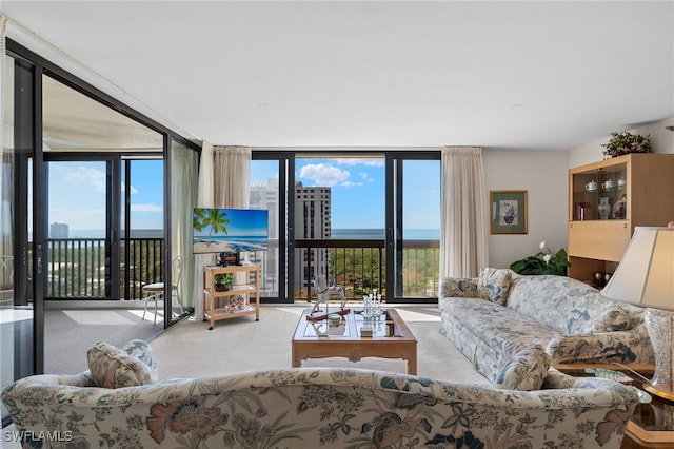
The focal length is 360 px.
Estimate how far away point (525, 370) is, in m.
1.230
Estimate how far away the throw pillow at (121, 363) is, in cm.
125.9
